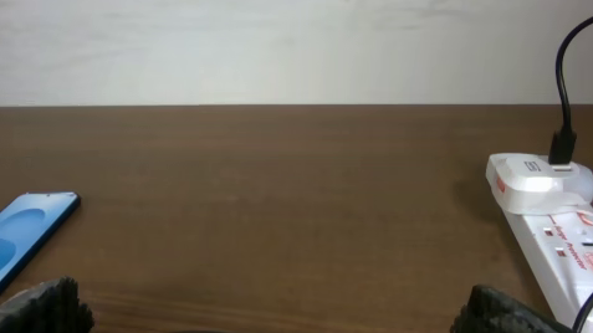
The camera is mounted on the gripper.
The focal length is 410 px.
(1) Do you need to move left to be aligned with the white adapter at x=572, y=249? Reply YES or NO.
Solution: NO
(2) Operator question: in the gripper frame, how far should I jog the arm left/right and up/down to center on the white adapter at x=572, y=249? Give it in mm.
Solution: Right by 218 mm and down by 116 mm.
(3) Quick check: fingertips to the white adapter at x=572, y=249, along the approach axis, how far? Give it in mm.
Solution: Approximately 169 mm.
